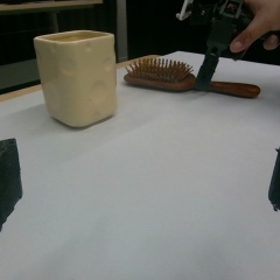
Prompt: Planning a pinch grasp on the cup near (x=78, y=75): how wide is it (meters)? Reply in plain English.
Response: roughly 0.098 meters

